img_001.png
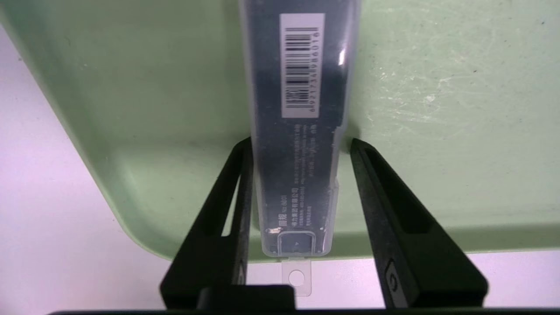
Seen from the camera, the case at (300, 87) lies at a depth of 93 millimeters.
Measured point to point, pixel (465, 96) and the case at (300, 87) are 70 millimeters apart.
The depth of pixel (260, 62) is 89 millimeters.
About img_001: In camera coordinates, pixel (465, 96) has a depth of 112 millimeters.
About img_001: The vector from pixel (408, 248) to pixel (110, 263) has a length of 180 millimeters.
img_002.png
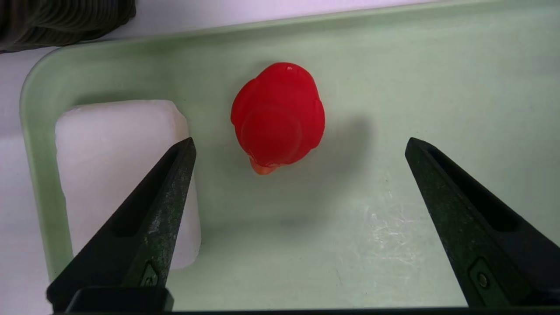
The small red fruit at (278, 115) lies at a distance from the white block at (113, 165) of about 82 millimeters.
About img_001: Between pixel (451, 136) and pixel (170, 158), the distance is 126 millimeters.
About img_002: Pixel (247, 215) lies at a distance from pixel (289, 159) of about 53 millimeters.
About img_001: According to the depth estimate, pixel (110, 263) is 177 millimeters from the camera.
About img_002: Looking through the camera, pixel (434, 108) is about 155 millimeters away.
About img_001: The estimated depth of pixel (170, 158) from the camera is 128 millimeters.
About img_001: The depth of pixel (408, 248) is 71 millimeters.
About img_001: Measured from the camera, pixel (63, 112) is 105 millimeters away.
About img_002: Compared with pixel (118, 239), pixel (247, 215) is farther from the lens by 91 millimeters.
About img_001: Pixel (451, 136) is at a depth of 123 millimeters.
